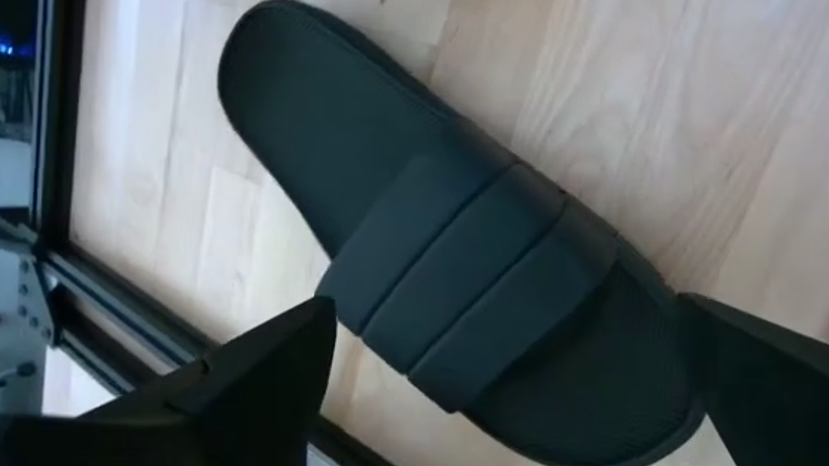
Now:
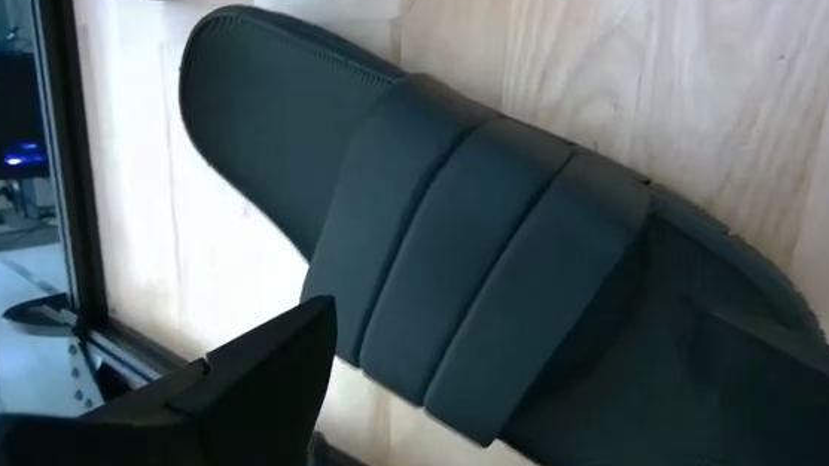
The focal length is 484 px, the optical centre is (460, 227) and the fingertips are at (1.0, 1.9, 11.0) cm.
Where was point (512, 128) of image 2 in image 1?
[524, 175]
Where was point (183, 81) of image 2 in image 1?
[225, 60]
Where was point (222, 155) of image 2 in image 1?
[257, 137]
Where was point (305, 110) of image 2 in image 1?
[343, 110]
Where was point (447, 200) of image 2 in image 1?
[466, 228]
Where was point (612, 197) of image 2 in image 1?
[591, 246]
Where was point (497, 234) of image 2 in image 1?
[500, 261]
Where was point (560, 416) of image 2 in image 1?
[514, 399]
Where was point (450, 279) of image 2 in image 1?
[454, 287]
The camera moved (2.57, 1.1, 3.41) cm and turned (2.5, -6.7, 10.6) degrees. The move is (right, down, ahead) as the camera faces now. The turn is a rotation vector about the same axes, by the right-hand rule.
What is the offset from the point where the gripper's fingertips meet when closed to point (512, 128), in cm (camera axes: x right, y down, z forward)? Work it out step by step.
Same point in image 1: (524, 175)
Lens distortion: small
With the camera's turn undone = (524, 175) rotated by (-2.5, 6.7, -10.6) degrees = (573, 179)
Disparity in x = 573 - 512 = 61 px
Pixels from centre = 573 - 460 = 113 px
Depth = (focal length * move right - pixels from centre * move ahead) / disparity = (484 * 2.57 - 113 * 3.41) / 61 = (1243.88 - 385.33) / 61 = 858.55 / 61 = 14.1 cm
Right of the camera = (x - centre x) * depth / focal length = (512 - 460) * 14.1 / 484 = 1.5 cm
Down from the camera = (y - centre y) * depth / focal length = (128 - 227) * 14.1 / 484 = -2.9 cm
From the fingertips = (right, down, depth) - fingertips = (1.5, -2.9, 14.1) - (1.0, 1.9, 11.0) = (0.5, -4.8, 3.1) cm
Between the fingers? no
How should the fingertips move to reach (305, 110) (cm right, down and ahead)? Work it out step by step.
Same point in image 1: (343, 110)
Lens distortion: small
With the camera's turn undone = (343, 110) rotated by (-2.5, 6.7, -10.6) degrees = (385, 152)
Disparity in x = 385 - 305 = 80 px
Pixels from centre = 385 - 460 = -75 px
Depth = (focal length * move right - pixels from centre * move ahead) / disparity = (484 * 2.57 - (-75) * 3.41) / 80 = (1243.88 - (-255.75)) / 80 = 1499.63 / 80 = 18.7 cm
Right of the camera = (x - centre x) * depth / focal length = (305 - 460) * 18.7 / 484 = -6.0 cm
Down from the camera = (y - centre y) * depth / focal length = (110 - 227) * 18.7 / 484 = -4.5 cm
From the fingertips = (right, down, depth) - fingertips = (-6.0, -4.5, 18.7) - (1.0, 1.9, 11.0) = (-7.0, -6.4, 7.7) cm
Between the fingers? no
